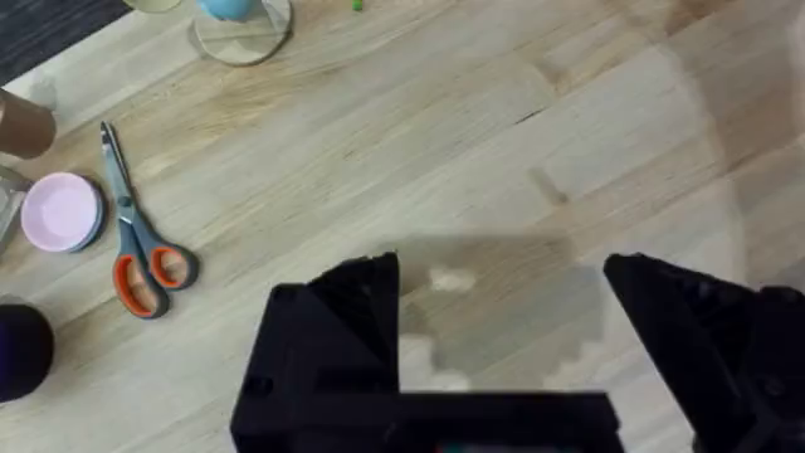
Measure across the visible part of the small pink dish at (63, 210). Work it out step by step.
True span ≈ 8.0 cm
Opposite edges: (64, 173), (64, 252)
Span in the image = 252 - 173 = 79 px
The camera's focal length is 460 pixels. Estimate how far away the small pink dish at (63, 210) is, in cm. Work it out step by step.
Depth = focal length · true span / span in the image = 460 · 8.0 / 79 = 46.6 cm
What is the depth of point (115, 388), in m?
0.44
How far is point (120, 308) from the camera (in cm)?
45.4
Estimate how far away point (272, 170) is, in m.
0.46
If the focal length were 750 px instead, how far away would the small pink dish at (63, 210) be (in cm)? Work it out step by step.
Depth = focal length · true span / span in the image = 750 · 8.0 / 79 = 75.9 cm
